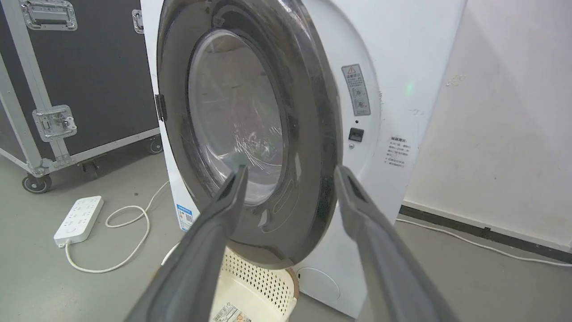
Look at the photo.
Query: Quick one: depth of the lock socket? Measure in inches.
Result: 14.8
Query: Distance of pixel 68,190 from the lens? Measure in inches.
Result: 38.8
Query: Tell me the distance between the camera and pixel 44,238. Measure in inches.
Result: 28.5
